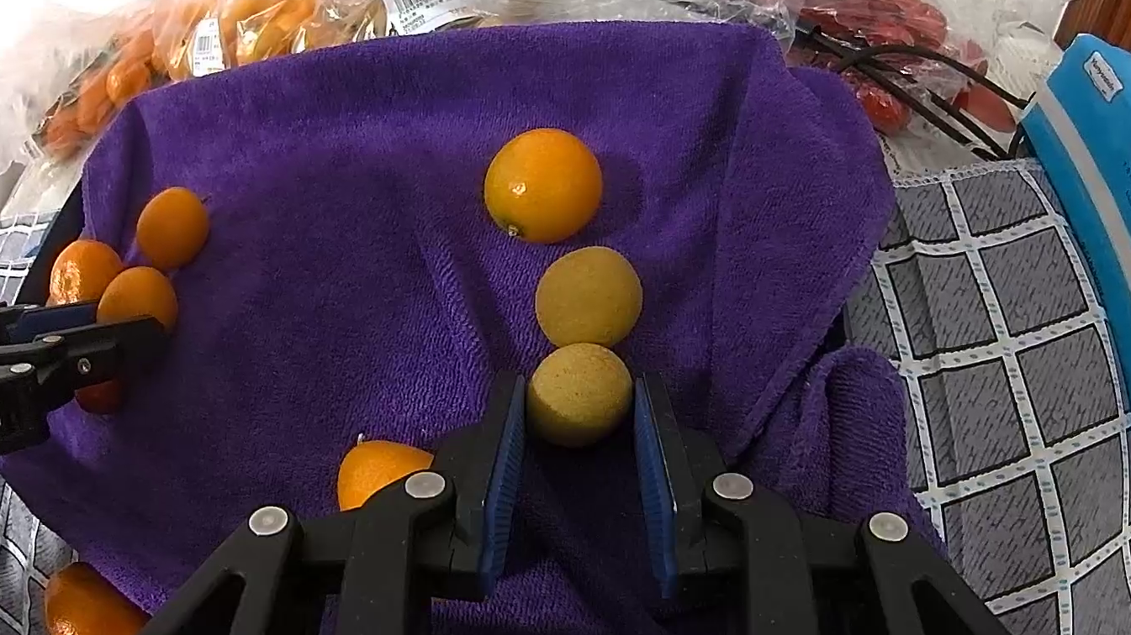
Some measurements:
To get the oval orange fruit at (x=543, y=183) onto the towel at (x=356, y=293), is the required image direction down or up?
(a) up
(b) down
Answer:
(b) down
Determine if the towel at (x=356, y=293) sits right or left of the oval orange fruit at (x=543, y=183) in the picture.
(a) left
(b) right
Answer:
(a) left
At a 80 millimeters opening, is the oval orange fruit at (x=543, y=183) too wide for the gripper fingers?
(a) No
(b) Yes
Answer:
(a) No
